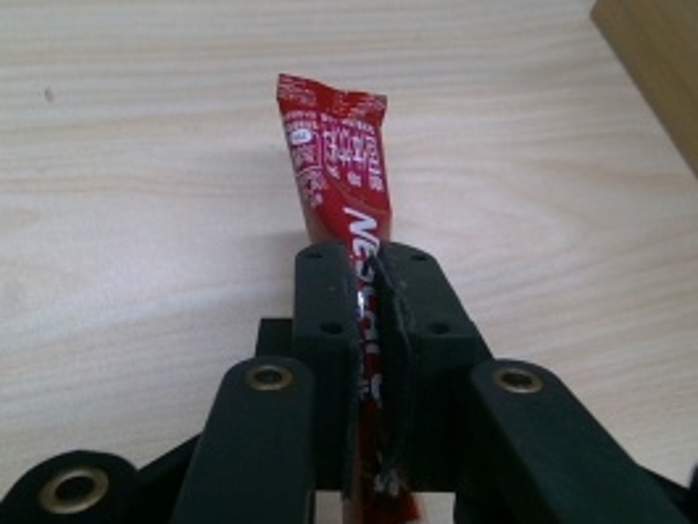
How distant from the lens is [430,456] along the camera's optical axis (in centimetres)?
7.9

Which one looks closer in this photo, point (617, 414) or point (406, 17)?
point (617, 414)

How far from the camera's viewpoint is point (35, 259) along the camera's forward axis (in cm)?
14.0

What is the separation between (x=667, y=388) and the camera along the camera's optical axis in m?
0.15

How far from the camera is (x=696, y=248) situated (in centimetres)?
17.1

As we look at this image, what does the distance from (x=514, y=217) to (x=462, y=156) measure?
25 mm

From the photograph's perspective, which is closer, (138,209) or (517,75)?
(138,209)

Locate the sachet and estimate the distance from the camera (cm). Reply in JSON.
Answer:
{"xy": [335, 146], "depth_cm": 10.4}

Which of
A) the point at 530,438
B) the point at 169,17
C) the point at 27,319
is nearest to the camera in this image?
the point at 530,438

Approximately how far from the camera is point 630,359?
15.0 cm

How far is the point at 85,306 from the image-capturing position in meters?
0.14

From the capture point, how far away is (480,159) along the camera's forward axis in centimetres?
17.7

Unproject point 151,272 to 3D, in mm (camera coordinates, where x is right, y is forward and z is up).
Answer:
(-50, 143, -3)

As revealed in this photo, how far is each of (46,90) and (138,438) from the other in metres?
0.11

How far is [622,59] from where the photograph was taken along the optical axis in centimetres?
20.7

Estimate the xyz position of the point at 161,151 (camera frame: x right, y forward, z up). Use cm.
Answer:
(-5.4, 16.3, 3.2)

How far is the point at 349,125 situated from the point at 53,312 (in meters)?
0.09

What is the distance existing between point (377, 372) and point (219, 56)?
136 mm
